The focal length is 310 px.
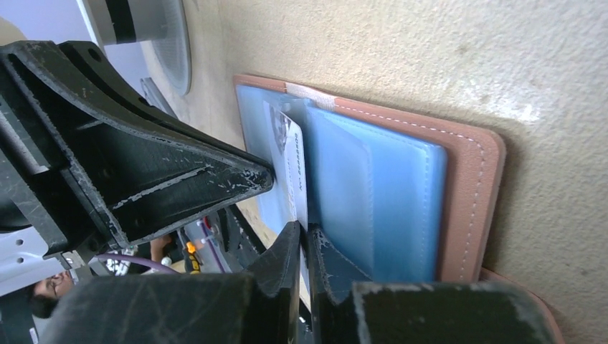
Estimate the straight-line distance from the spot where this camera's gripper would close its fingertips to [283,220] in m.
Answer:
0.04

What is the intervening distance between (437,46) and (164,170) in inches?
5.32

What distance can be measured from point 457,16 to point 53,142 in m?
0.16

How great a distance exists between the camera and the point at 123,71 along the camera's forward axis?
559 millimetres

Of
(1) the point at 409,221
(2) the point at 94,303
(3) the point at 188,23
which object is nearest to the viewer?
(2) the point at 94,303

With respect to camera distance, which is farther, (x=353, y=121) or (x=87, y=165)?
(x=87, y=165)

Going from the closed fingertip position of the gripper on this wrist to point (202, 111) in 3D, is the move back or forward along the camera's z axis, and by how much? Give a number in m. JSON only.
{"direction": "forward", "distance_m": 0.155}

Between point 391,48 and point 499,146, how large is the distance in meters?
0.04

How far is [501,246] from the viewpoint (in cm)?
8.1

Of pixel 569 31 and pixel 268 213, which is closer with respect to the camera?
pixel 569 31

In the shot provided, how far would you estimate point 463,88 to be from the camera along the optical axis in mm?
76

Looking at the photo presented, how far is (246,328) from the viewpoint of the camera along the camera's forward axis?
31 mm

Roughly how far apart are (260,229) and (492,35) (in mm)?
231

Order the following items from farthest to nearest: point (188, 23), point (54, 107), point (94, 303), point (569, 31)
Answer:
1. point (188, 23)
2. point (54, 107)
3. point (569, 31)
4. point (94, 303)

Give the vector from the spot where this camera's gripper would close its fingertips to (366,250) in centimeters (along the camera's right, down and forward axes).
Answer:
(2.3, 0.2, -3.0)

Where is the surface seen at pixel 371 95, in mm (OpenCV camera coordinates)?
(20, -27, 103)

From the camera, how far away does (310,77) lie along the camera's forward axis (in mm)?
129

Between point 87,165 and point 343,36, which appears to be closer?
point 343,36

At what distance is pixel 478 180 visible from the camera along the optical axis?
7.6cm

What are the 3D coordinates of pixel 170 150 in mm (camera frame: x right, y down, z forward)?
(-69, -13, 153)

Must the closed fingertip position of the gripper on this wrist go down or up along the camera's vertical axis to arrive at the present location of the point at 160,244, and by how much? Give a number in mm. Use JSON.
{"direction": "down", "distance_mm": 143}

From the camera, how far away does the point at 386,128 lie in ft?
0.32

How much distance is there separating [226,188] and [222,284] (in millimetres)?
139

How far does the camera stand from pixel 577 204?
0.208 ft

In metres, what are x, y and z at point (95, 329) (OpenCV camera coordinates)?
(-0.020, 0.014, 0.029)

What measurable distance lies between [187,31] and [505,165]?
0.861 feet

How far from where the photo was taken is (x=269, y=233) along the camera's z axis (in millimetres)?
248
